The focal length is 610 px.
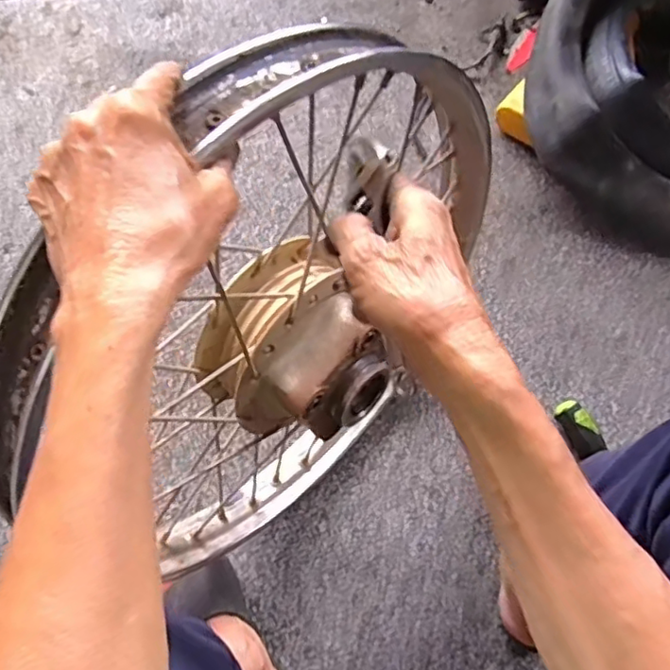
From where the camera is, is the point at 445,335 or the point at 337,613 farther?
the point at 337,613

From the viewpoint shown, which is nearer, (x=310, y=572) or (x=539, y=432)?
(x=539, y=432)

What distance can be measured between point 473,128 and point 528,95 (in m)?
0.338

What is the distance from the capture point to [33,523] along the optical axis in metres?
0.208

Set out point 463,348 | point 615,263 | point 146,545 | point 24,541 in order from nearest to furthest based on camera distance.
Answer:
1. point 24,541
2. point 146,545
3. point 463,348
4. point 615,263

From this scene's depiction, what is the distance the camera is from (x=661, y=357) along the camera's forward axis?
743 mm

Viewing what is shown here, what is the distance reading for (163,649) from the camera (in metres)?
0.230

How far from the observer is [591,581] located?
10.43 inches

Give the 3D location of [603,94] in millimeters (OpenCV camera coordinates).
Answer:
(335, -300, 754)

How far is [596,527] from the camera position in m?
0.266

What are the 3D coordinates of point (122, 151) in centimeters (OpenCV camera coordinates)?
(-8.9, -7.6, 25.1)

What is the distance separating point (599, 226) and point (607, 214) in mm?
18

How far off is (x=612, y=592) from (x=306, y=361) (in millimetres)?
245

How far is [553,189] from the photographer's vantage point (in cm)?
80.5

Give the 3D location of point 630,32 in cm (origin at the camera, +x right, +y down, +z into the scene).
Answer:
(39.8, -40.7, 81.1)

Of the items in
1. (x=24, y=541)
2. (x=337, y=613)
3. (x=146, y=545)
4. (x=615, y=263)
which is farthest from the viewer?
(x=615, y=263)

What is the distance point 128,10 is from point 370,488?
2.633 feet

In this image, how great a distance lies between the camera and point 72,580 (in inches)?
7.98

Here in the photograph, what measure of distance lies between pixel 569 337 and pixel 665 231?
201mm

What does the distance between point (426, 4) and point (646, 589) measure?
0.895m

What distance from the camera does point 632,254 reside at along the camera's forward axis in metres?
0.782

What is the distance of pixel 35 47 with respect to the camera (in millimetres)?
916

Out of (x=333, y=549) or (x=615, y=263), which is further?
(x=615, y=263)
